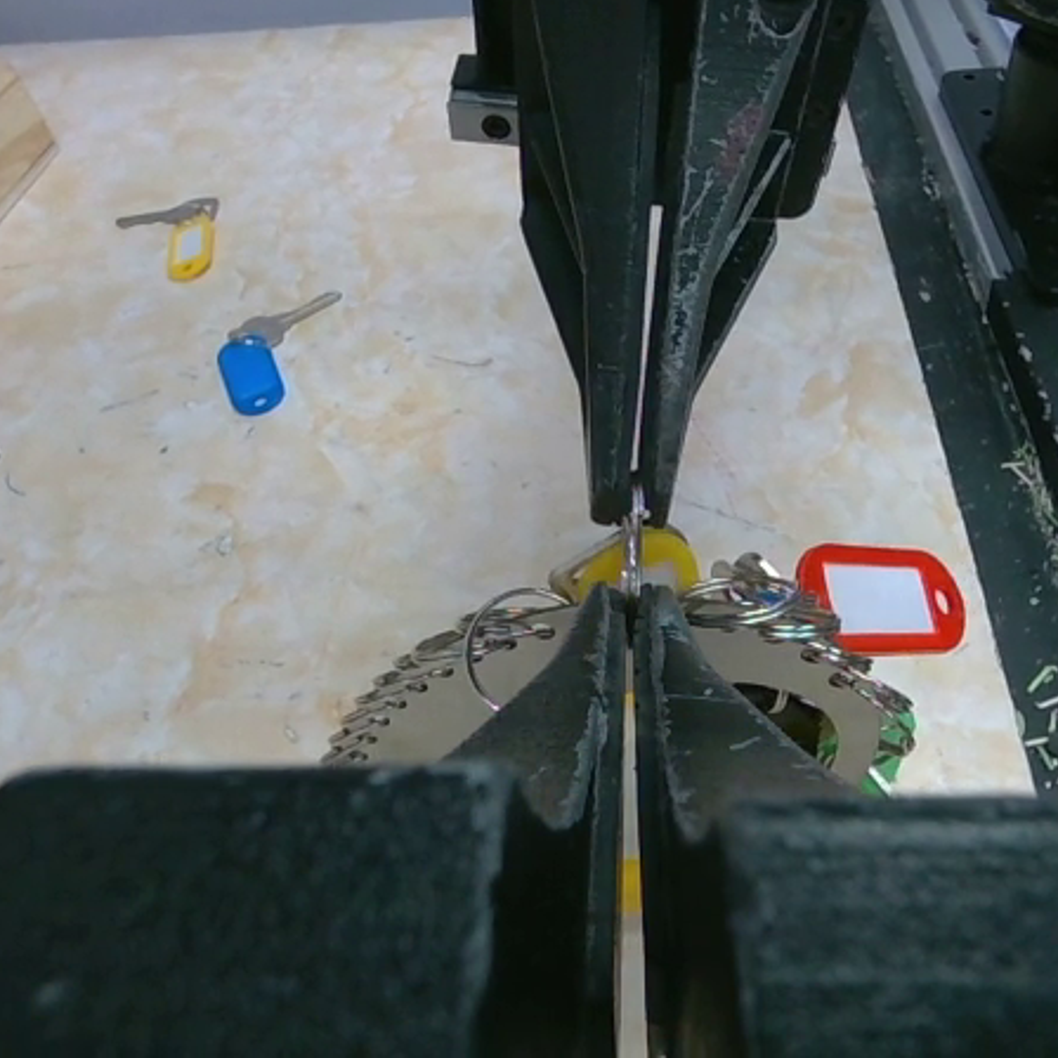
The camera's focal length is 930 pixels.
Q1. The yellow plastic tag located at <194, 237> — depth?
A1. around 463 millimeters

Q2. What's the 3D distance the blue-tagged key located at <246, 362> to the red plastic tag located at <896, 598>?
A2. around 309 millimeters

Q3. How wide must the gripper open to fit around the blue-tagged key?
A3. around 23 millimeters

